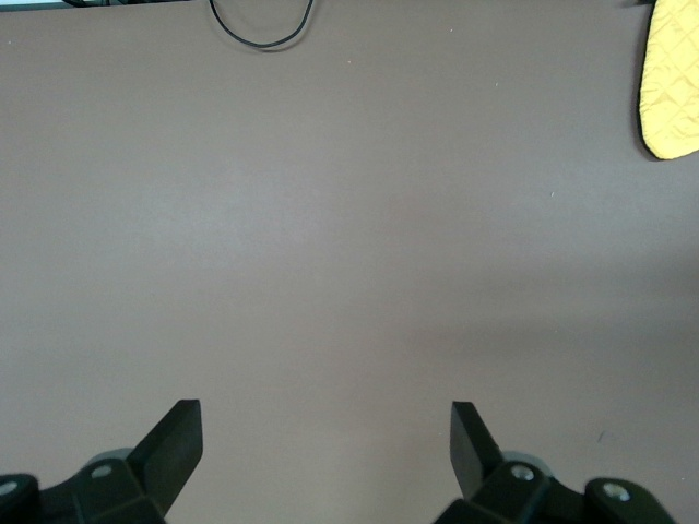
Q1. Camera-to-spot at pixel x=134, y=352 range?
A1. About 65.9 centimeters.

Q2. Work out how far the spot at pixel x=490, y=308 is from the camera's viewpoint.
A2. About 63.7 centimeters.

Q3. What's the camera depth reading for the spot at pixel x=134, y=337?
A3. About 65.7 centimeters.

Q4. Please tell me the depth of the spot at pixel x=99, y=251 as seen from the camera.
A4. About 65.2 centimeters.

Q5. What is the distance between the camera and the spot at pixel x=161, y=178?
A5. About 64.3 centimeters.

